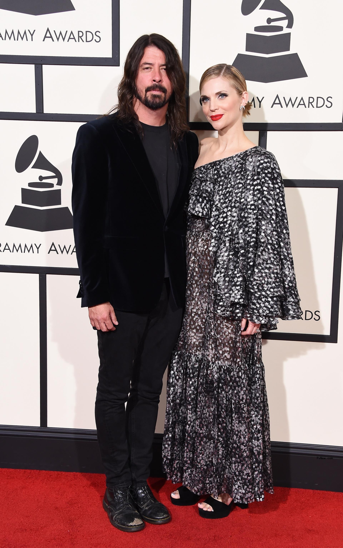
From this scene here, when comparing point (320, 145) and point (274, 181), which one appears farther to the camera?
point (320, 145)

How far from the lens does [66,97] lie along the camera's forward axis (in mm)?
2209

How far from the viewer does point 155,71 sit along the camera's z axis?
1840 mm

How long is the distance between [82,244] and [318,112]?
4.22 feet

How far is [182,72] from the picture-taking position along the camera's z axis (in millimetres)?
1923

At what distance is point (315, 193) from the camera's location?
2.18 metres

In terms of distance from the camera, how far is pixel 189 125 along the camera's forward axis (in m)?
2.20

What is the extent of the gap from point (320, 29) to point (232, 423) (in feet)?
5.99

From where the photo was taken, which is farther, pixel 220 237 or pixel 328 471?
pixel 328 471

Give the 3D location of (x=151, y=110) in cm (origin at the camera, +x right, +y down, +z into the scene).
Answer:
(-8, -68, 187)

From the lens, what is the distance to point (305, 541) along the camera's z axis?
1909mm

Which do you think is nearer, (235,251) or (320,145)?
(235,251)

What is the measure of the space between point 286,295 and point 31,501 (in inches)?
60.4

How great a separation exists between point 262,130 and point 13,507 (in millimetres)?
2120

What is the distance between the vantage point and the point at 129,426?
205 cm

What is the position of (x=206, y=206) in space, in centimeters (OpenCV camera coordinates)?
(14, -28, 187)

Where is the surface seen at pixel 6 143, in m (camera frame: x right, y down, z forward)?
(-0.83, -0.65, 2.26)

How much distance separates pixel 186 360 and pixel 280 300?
1.62 feet

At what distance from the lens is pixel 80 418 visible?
244 centimetres

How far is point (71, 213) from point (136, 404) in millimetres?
1009

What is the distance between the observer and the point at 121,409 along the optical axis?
76.8 inches
